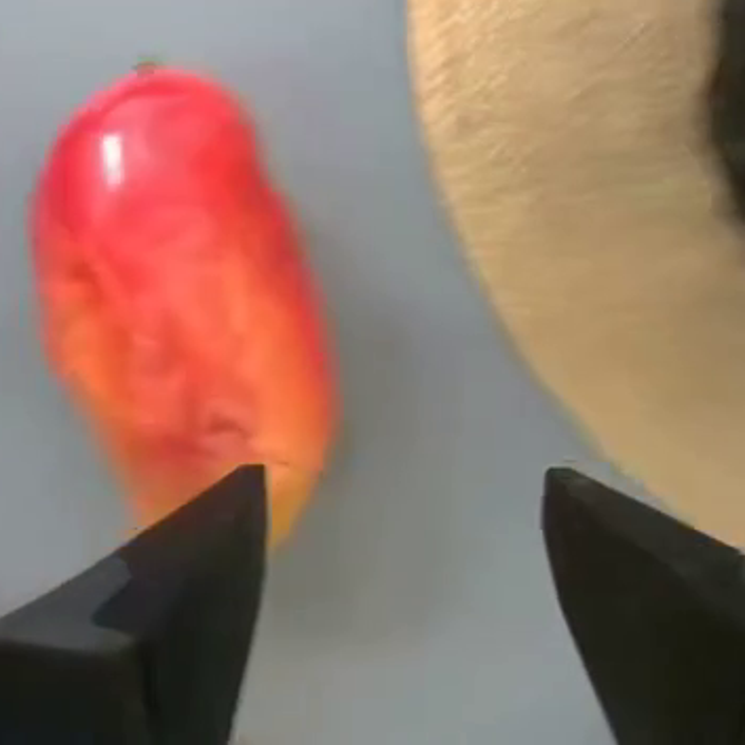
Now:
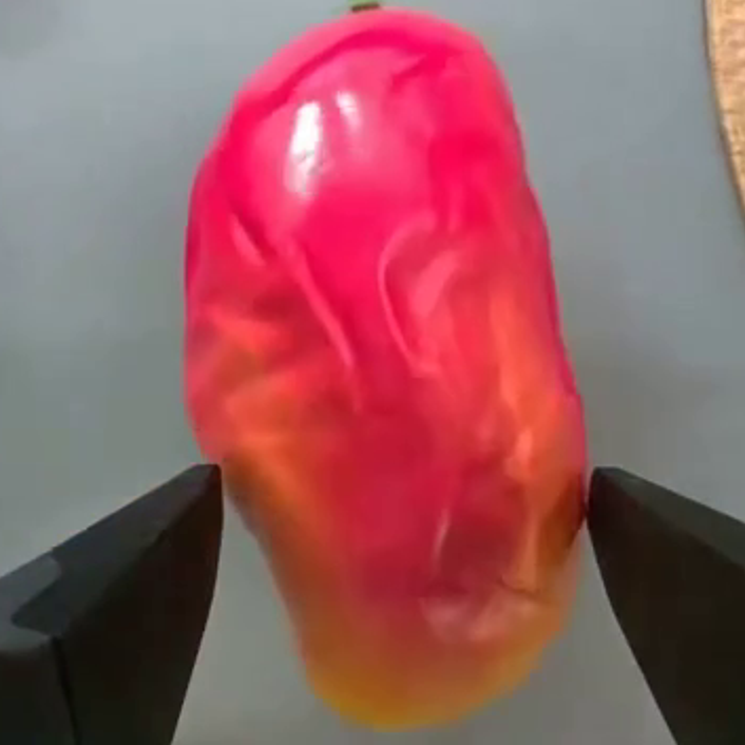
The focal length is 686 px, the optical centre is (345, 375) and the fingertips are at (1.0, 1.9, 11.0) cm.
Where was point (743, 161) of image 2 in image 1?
[440, 160]
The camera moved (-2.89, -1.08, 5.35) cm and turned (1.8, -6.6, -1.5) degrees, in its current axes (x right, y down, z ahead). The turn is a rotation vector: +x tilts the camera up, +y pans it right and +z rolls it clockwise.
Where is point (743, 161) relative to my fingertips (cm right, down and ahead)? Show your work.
Same point in image 1: (440, 160)
Lens distortion: small
Corrected for the turn = (440, 160) rotated by (-1.8, 6.6, 1.5) degrees = (526, 182)
Shift in x = 526 - 743 = -217 px
Pixels from centre = 526 - 345 = 181 px
Depth = (focal length · move right - pixels from centre · move ahead) / shift = (686 · (-2.89) - 181 · 5.35) / (-217) = (-1982.54 - 968.35) / (-217) = -2950.89 / (-217) = 13.6 cm
Right of the camera = (x - centre x) · depth / focal length = (743 - 345) · 13.6 / 686 = 7.9 cm
Down from the camera = (y - centre y) · depth / focal length = (161 - 375) · 13.6 / 686 = -4.2 cm
From the fingertips = (right, down, depth) - fingertips = (7.9, -4.2, 13.6) - (1.0, 1.9, 11.0) = (6.9, -6.1, 2.6) cm
Would the fingertips close on that exact spot? no
